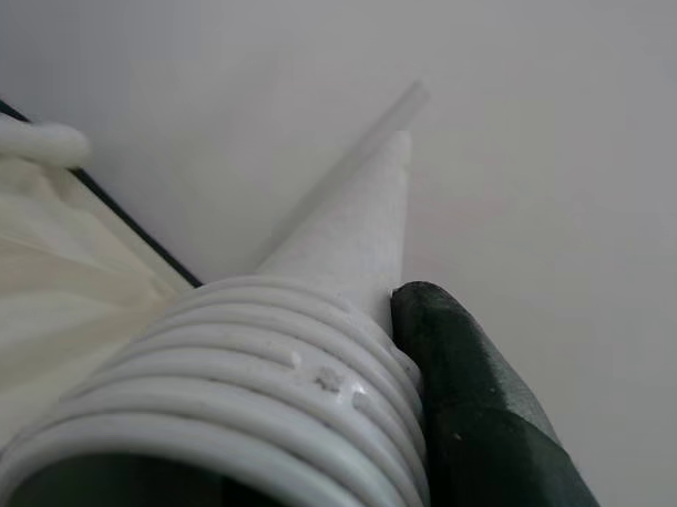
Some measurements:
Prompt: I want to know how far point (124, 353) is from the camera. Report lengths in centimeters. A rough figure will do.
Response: 8 centimeters.

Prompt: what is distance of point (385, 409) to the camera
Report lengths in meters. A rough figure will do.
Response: 0.07 meters.

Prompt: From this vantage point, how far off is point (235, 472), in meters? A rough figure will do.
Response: 0.06 meters.

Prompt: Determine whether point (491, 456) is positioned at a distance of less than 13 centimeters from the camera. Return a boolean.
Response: True

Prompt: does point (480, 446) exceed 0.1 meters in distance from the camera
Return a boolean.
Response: False

